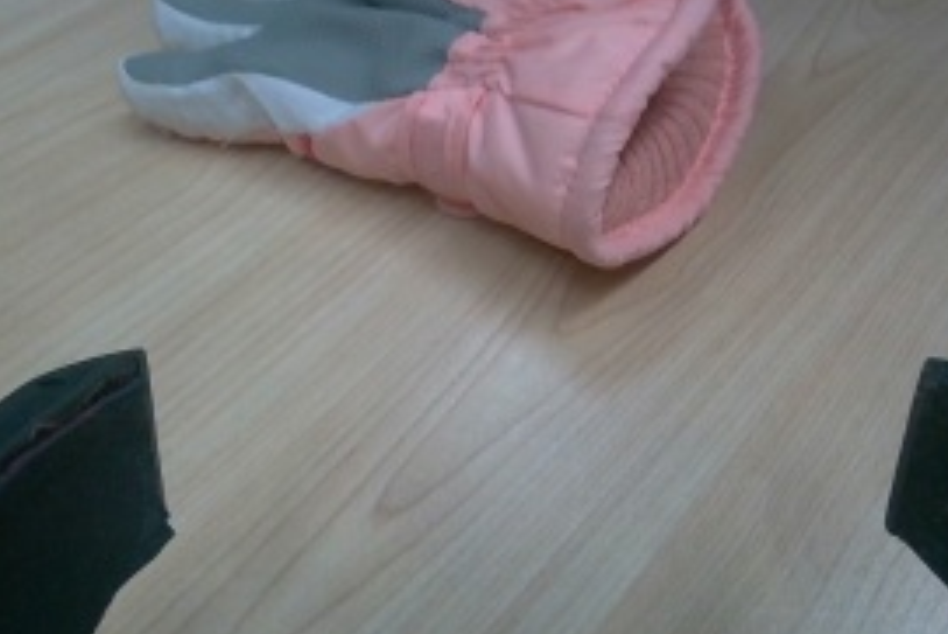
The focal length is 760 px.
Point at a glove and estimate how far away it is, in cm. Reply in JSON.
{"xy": [456, 71], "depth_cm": 19.4}
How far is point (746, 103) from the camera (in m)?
0.203
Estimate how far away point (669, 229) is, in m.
0.186
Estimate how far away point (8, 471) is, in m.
0.065
